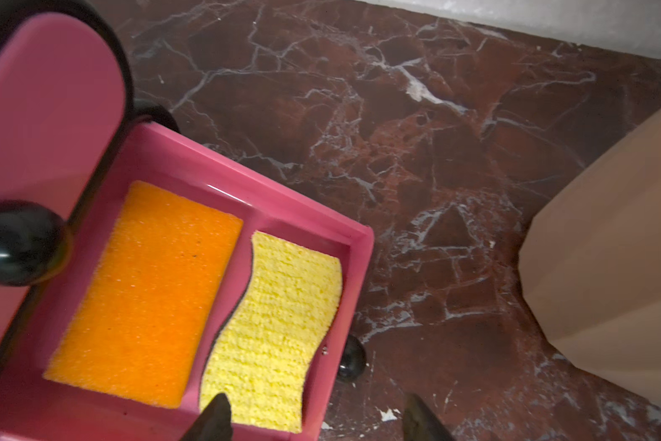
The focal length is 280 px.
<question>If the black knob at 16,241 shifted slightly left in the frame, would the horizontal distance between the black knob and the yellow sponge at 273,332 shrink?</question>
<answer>no</answer>
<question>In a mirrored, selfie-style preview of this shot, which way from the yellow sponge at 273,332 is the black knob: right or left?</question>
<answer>right</answer>
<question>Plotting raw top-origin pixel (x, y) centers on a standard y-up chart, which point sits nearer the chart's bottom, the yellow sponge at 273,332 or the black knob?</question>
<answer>the black knob</answer>
